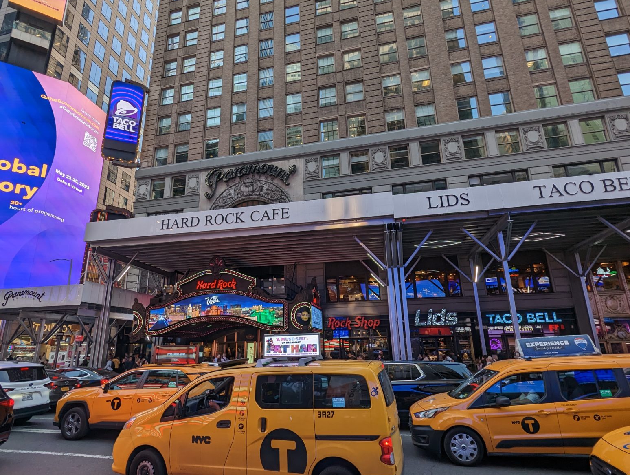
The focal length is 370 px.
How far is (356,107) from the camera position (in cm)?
2698

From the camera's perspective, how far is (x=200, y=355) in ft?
77.1

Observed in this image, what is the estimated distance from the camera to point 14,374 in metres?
10.6

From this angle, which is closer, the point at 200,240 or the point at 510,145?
the point at 200,240

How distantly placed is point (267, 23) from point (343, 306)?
24.7m

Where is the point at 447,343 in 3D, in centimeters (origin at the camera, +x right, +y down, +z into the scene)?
(803, 647, 2242)

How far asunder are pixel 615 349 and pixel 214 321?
22693 millimetres

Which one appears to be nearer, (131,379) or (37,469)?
(37,469)

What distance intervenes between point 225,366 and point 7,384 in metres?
7.43

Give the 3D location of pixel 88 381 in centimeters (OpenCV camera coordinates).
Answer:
(-869, 549, 1359)

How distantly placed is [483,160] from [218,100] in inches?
815

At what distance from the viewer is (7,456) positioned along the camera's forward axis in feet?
24.8

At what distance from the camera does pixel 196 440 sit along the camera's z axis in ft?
18.4

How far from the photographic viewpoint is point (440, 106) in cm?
2544

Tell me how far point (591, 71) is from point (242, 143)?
23695mm

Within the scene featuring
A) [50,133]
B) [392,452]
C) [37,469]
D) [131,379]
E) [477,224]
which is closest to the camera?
[392,452]

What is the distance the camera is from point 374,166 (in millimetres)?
24862

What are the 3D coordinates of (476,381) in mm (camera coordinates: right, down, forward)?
(3618, 3242, 8303)

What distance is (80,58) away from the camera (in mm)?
47745

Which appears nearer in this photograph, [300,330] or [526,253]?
[300,330]

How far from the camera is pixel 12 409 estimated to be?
293 inches

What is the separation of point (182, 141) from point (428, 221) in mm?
21492

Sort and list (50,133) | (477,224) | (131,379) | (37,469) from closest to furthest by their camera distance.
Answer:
(37,469)
(131,379)
(477,224)
(50,133)
